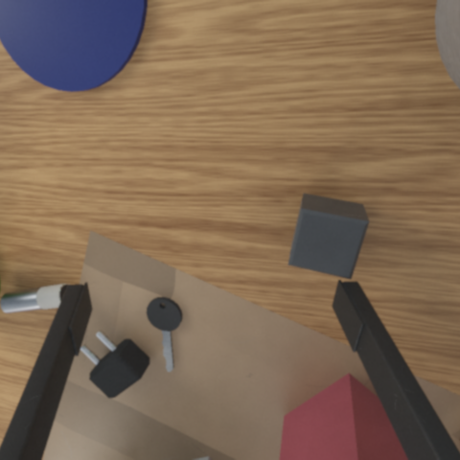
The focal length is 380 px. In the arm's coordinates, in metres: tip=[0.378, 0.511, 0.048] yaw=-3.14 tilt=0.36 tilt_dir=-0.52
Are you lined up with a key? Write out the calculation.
Key: pixel (165, 323)
Where the gripper would land: (231, 256)
Offset right in the picture ≈ -0.039 m
Offset up in the picture ≈ -0.048 m
Picture right, in the arm's axes = (cos(yaw), sin(yaw)) = (cos(-3.14), sin(-3.14)) = (-1.000, -0.002)
Picture up, in the arm's axes = (-sin(yaw), cos(yaw)) = (0.002, -1.000)
Move = offset right * picture right + offset up * picture up = -0.039 * (-1.000, -0.002) + (-0.048) * (0.002, -1.000) = (0.039, 0.048) m
Target = tip + move = (0.378, 0.511) + (0.039, 0.048) = (0.417, 0.559) m
Distance to move = sqrt(0.039^2 + 0.048^2) = 0.062 m
Lined up (within 0.02 m)? 0.062 >= 0.02, so no
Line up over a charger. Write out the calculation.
Charger: pixel (117, 365)
Where the gripper would land: (231, 256)
Offset right in the picture ≈ -0.065 m
Offset up in the picture ≈ -0.073 m
Picture right, in the arm's axes = (cos(yaw), sin(yaw)) = (cos(-3.14), sin(-3.14)) = (-1.000, -0.002)
Picture up, in the arm's axes = (-sin(yaw), cos(yaw)) = (0.002, -1.000)
Move = offset right * picture right + offset up * picture up = -0.065 * (-1.000, -0.002) + (-0.073) * (0.002, -1.000) = (0.065, 0.073) m
Target = tip + move = (0.378, 0.511) + (0.065, 0.073) = (0.443, 0.584) m
Distance to move = sqrt(0.065^2 + 0.073^2) = 0.098 m
Lined up to begin with (within 0.02 m)? 0.098 >= 0.02, so no
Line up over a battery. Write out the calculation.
Battery: pixel (33, 299)
Where the gripper would land: (231, 256)
Offset right in the picture ≈ -0.124 m
Offset up in the picture ≈ -0.040 m
Picture right, in the arm's axes = (cos(yaw), sin(yaw)) = (cos(-3.14), sin(-3.14)) = (-1.000, -0.002)
Picture up, in the arm's axes = (-sin(yaw), cos(yaw)) = (0.002, -1.000)
Move = offset right * picture right + offset up * picture up = -0.124 * (-1.000, -0.002) + (-0.040) * (0.002, -1.000) = (0.124, 0.040) m
Target = tip + move = (0.378, 0.511) + (0.124, 0.040) = (0.502, 0.551) m
Distance to move = sqrt(0.124^2 + 0.040^2) = 0.130 m
Lined up to begin with (within 0.02 m)? 0.130 >= 0.02, so no
